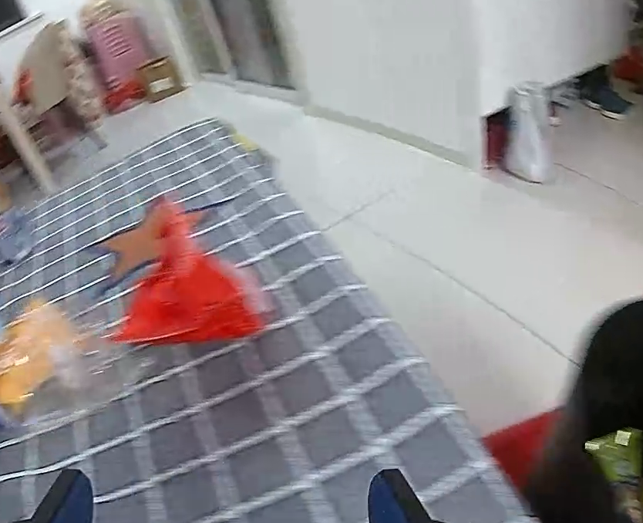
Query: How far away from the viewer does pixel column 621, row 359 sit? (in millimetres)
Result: Approximately 295 mm.
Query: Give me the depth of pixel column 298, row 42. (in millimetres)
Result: Approximately 1867 mm.
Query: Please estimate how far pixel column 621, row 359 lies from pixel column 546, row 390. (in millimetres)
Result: Approximately 644 mm.
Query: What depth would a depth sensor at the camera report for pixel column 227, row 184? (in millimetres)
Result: Approximately 504 mm.
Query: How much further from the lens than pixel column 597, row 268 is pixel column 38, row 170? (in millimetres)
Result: Approximately 560 mm.
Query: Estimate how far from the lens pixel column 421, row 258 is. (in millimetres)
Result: Approximately 1228 mm.
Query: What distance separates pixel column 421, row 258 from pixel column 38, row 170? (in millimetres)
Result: Approximately 1496 mm.
